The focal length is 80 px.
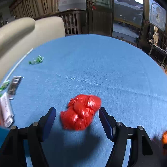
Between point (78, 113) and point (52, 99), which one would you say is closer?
point (78, 113)

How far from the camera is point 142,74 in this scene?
24.6 cm

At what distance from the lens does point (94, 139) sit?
0.129 metres

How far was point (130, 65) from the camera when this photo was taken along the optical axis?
0.273 meters

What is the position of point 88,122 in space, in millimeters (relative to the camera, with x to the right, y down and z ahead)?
(9, 65, 122)

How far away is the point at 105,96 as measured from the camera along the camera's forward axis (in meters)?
0.192

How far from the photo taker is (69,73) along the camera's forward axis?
24.2cm

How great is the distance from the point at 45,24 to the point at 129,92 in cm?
69.1

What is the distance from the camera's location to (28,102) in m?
0.178

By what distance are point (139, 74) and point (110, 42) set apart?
10.29 inches

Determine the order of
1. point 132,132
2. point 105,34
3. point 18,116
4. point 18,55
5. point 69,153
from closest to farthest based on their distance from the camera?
point 132,132
point 69,153
point 18,116
point 18,55
point 105,34

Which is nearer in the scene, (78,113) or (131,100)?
(78,113)

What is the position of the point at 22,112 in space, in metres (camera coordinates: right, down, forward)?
(-0.165, 0.079, 0.157)

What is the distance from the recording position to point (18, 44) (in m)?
0.298

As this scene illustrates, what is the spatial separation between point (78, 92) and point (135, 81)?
195mm

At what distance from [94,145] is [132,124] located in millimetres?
102

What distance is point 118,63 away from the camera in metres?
0.276
